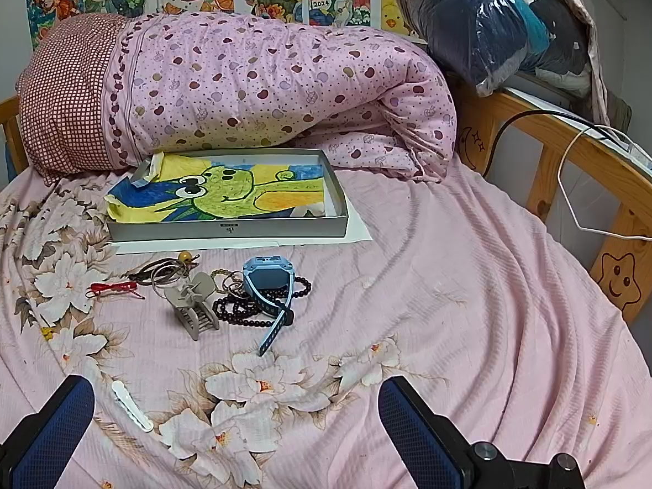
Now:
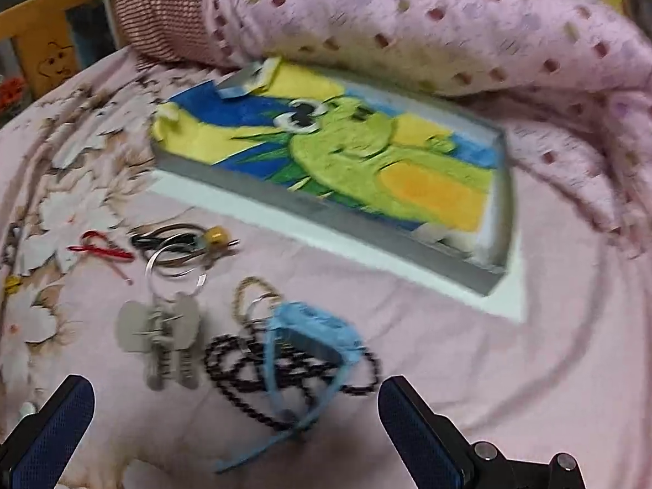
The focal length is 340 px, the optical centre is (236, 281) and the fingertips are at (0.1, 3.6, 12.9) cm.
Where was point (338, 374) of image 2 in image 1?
[289, 289]
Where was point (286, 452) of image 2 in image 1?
[286, 331]
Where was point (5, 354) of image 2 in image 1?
[70, 371]
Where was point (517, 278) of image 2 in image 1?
[358, 221]
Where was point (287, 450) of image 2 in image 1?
[285, 330]
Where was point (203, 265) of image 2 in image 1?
[183, 275]
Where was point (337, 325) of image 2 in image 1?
[280, 258]
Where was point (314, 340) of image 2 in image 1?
[273, 270]
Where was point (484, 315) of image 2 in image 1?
[347, 243]
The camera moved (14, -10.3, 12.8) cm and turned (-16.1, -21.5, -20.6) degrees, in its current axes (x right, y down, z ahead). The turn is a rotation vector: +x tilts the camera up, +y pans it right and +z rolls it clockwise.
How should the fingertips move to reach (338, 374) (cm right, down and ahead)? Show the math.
In image 1: (289, 289)
Lens distortion: small
Without the rotation = (289, 289) rotated by (16.1, 21.5, 20.6) degrees = (448, 234)
Disparity in y = 234 - 374 = -140 px
Pixels from centre = 234 - 281 = -47 px
Depth = (focal length · move down - pixels from centre · move ahead) / disparity = (340 · (-10.3) - (-47) · 12.8) / (-140) = (-3502 - (-601.6)) / (-140) = -2900.4 / (-140) = 20.7 cm
Right of the camera ≈ 6.6 cm
Down from the camera ≈ 6.0 cm
Offset = (right, down, depth) - fingertips = (6.6, 6.0, 20.7) - (0.1, 3.6, 12.9) = (6.5, 2.4, 7.8) cm
Would closing now pinch that exact spot? no
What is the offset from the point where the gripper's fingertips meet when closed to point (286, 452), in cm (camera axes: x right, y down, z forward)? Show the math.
In image 1: (286, 331)
Lens distortion: too large to triangulate
Depth ≈ 18.0 cm
Right of the camera ≈ 2.9 cm
Down from the camera ≈ 10.1 cm
Offset = (right, down, depth) - fingertips = (2.9, 10.1, 18.0) - (0.1, 3.6, 12.9) = (2.8, 6.5, 5.1) cm
Would closing now pinch that exact spot? no
